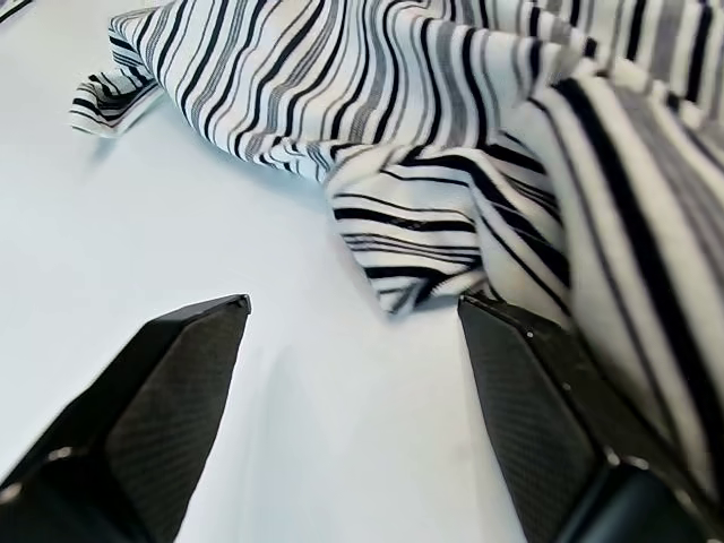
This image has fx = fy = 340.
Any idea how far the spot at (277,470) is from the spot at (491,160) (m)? Around 0.110 meters, point to point.
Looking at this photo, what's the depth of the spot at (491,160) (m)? It's roughly 0.095 meters from the lens.
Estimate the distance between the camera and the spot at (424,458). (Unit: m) Maybe 0.094 meters.
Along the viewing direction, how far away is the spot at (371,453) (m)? 0.099 meters or so.
